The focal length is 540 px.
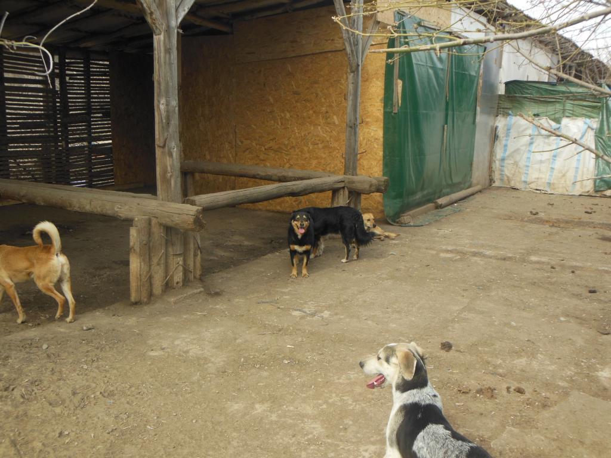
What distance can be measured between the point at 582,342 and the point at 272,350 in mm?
2727

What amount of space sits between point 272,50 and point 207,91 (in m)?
2.03

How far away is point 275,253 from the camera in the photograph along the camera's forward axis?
7.93 metres

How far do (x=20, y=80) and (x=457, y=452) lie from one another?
1215 cm

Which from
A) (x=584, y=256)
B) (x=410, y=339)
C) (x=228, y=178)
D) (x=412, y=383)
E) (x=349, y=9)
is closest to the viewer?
(x=412, y=383)

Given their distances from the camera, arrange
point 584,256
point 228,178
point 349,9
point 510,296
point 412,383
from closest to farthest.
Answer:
1. point 412,383
2. point 510,296
3. point 584,256
4. point 349,9
5. point 228,178

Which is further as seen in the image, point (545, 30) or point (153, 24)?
point (153, 24)

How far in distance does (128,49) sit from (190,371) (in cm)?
1150

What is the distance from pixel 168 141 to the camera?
19.0ft

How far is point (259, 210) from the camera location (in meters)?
11.4

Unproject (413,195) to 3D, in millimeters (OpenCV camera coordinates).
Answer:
(2122, -661, 10602)

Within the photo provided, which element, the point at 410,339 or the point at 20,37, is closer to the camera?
the point at 410,339

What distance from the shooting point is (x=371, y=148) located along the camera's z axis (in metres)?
9.72

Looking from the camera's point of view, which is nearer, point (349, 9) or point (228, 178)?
point (349, 9)

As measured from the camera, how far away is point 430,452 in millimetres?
2551

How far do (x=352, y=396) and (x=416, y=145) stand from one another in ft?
24.1

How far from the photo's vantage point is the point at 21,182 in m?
7.04

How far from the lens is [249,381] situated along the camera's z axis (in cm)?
405

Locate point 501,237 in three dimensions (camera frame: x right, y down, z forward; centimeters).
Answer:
(323, 14, 891)

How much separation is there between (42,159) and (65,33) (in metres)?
2.87

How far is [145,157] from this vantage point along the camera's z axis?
585 inches

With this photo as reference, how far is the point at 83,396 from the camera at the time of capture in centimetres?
378

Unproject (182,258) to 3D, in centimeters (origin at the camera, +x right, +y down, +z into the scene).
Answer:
(-139, 33, 612)
